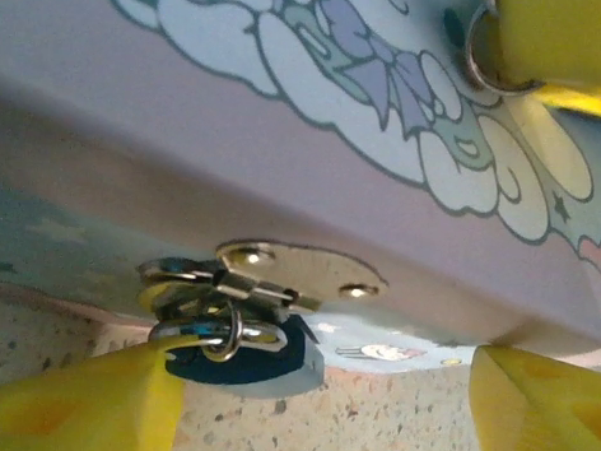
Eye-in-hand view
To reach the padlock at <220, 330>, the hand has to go left.
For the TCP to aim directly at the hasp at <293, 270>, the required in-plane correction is 4mm to the left and 36mm up.
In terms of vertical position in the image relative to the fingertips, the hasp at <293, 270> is further up.
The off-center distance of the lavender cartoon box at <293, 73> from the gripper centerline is 4mm to the left.
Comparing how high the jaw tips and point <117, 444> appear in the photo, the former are higher.
